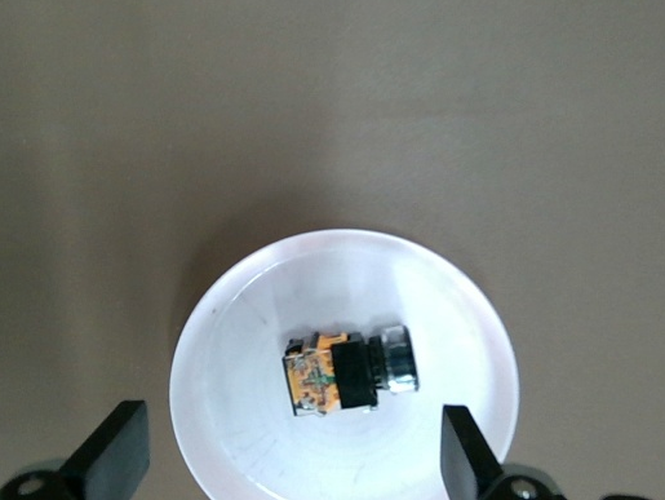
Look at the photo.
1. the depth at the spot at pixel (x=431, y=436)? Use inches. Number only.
11.3
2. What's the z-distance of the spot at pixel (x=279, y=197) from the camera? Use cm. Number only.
27.1
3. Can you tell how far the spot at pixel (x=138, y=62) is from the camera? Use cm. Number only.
25.9
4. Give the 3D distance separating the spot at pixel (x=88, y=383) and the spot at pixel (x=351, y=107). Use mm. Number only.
216
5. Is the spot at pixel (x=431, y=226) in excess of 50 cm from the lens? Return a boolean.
False
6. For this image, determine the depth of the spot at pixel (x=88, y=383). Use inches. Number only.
11.4
